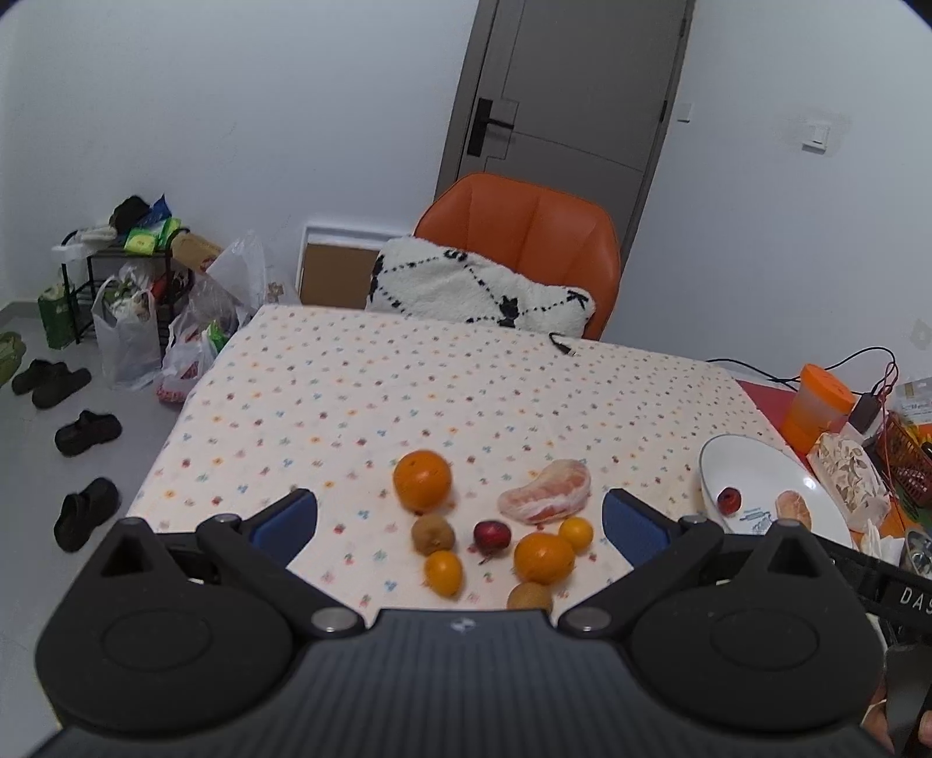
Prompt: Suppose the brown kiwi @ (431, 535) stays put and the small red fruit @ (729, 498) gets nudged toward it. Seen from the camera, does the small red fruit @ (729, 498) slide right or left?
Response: left

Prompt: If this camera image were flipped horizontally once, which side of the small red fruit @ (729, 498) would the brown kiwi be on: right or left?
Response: right

